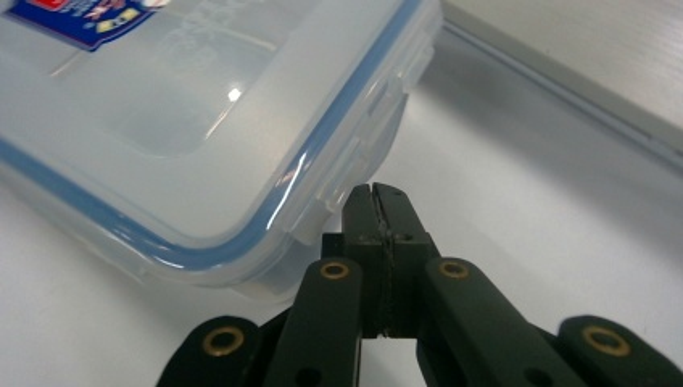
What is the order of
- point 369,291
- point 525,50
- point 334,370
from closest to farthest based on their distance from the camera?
point 334,370 < point 369,291 < point 525,50

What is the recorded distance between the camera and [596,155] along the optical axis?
0.149 metres

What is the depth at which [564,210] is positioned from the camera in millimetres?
140

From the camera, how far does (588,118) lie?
0.158 meters

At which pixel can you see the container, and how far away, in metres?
[200, 121], 0.161 metres

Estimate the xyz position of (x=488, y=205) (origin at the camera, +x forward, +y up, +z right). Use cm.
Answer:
(14.4, -0.5, 6.1)

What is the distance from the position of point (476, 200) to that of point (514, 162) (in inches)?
1.03

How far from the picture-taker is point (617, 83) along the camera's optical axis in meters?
0.148

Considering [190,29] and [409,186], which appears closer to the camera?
[409,186]

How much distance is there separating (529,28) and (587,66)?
0.032 m

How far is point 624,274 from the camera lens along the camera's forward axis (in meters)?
0.128

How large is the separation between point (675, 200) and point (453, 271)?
131mm

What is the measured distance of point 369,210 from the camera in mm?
92

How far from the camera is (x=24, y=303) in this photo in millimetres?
141

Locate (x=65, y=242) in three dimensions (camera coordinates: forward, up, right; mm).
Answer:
(151, -22, -120)

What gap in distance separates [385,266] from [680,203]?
0.452 ft

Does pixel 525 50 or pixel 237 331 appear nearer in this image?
pixel 237 331

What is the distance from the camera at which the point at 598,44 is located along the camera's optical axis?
15.8 centimetres
